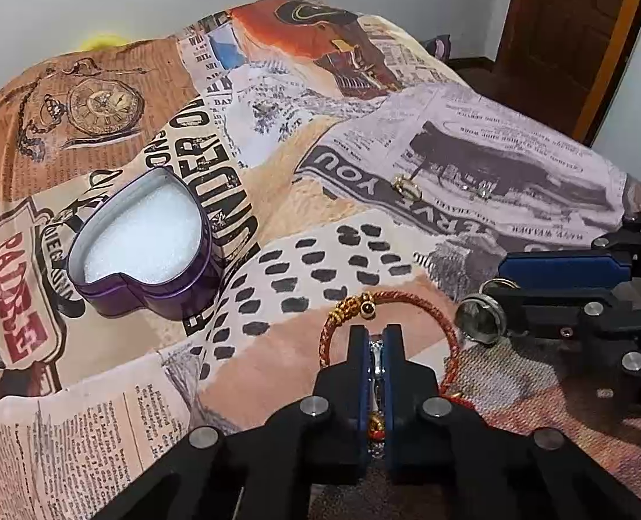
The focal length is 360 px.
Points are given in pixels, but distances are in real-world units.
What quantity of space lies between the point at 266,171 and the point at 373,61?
370 millimetres

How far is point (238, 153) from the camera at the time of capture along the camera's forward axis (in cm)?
27.9

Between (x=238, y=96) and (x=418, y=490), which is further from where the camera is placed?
(x=238, y=96)

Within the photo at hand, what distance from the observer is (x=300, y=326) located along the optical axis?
14.9 centimetres

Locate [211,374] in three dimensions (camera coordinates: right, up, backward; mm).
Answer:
(-47, -48, -142)

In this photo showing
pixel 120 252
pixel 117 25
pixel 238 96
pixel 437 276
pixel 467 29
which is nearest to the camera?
pixel 437 276

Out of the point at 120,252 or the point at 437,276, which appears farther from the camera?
the point at 120,252

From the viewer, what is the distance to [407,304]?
0.153 metres

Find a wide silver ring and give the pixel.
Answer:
[481,319]

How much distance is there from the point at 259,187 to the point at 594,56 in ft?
5.996

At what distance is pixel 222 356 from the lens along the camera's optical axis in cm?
14.5

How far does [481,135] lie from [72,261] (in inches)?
13.07

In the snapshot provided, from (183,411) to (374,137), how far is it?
8.48 inches

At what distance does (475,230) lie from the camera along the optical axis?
187 millimetres

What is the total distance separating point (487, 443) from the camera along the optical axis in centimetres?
6.2

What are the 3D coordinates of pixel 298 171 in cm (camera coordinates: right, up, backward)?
(-1.5, 5.5, -21.9)

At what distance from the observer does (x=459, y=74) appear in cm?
175.0

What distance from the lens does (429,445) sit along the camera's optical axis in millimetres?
69
